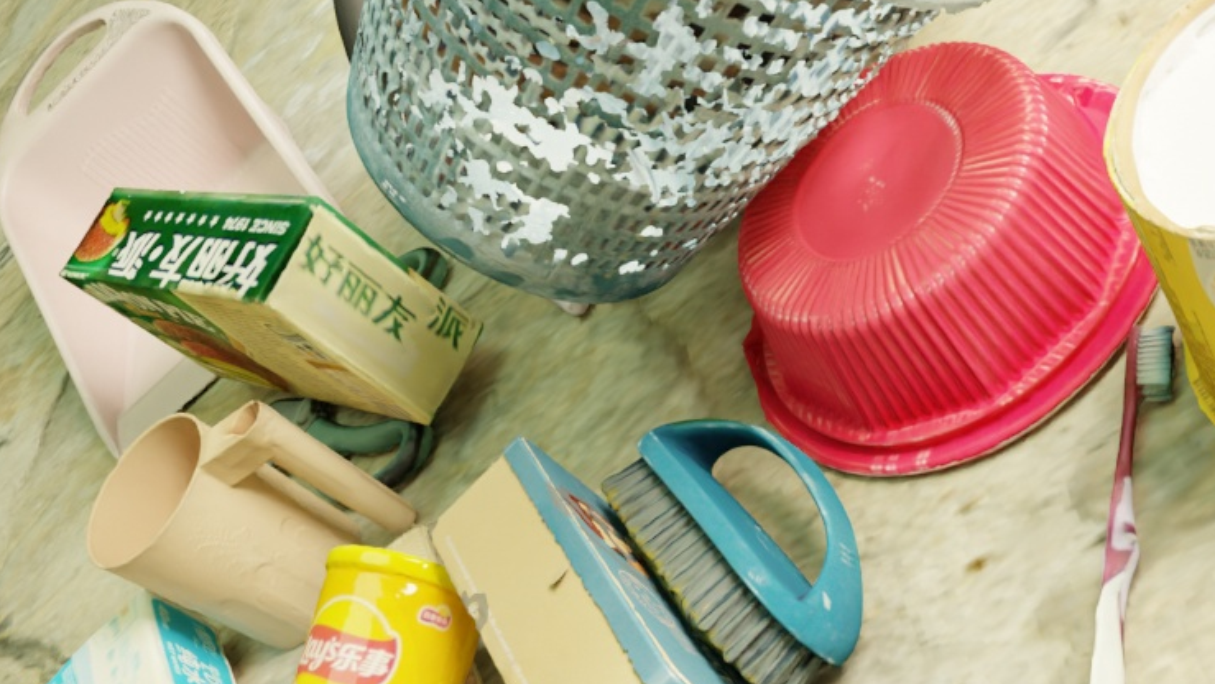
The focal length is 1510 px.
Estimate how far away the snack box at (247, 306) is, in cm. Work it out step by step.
Edges: (110, 193), (445, 400)
Real span ~ 20.8 cm
Apparent span = sqrt((445 - 110)**2 + (400 - 193)**2) = 394 px
Depth = focal length * real span / apparent span = 1510 * 20.8 / 394 = 79.7 cm
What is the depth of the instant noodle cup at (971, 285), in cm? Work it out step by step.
Edges: (947, 41), (947, 466)
Real span ~ 16.6 cm
Apparent span = 466 - 41 = 425 px
Depth = focal length * real span / apparent span = 1510 * 16.6 / 425 = 59.0 cm
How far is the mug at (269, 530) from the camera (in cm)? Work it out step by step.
Edges: (103, 482), (312, 623)
Real span ~ 12.3 cm
Apparent span = sqrt((312 - 103)**2 + (623 - 482)**2) = 252 px
Depth = focal length * real span / apparent span = 1510 * 12.3 / 252 = 73.7 cm
